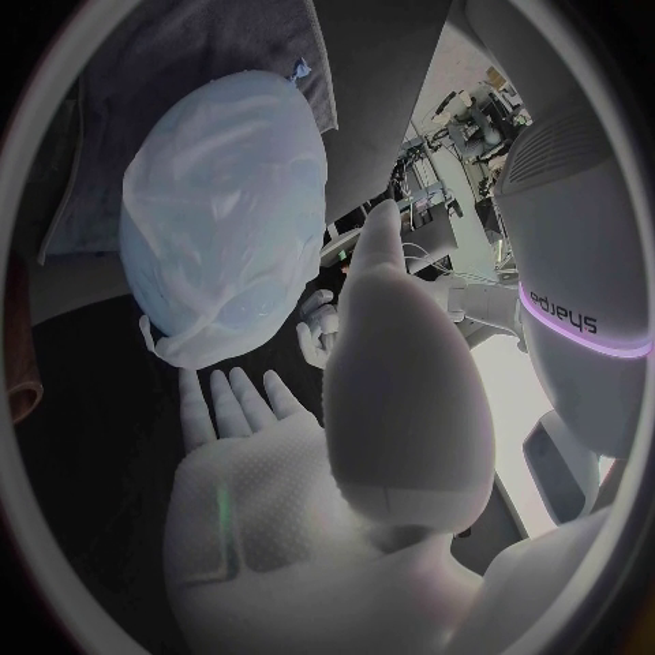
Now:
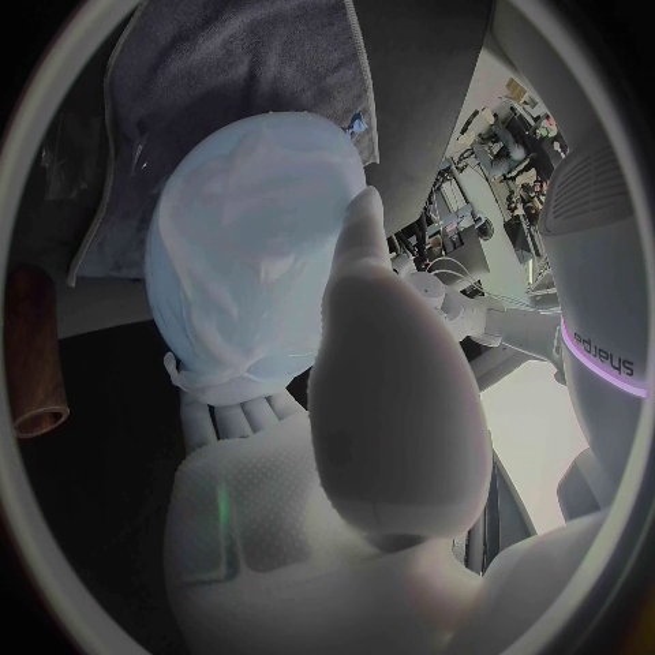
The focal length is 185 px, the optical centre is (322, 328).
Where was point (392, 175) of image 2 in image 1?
[353, 143]
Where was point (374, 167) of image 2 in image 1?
[333, 133]
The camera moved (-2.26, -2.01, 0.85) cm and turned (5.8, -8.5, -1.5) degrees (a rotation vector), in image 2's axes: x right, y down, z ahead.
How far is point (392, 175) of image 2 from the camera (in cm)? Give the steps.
Same point in image 1: (353, 143)
Lens distortion: too large to triangulate
Depth: about 29.7 cm
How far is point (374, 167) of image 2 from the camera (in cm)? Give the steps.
Same point in image 1: (333, 133)
Lens distortion: too large to triangulate
Depth: about 25.9 cm
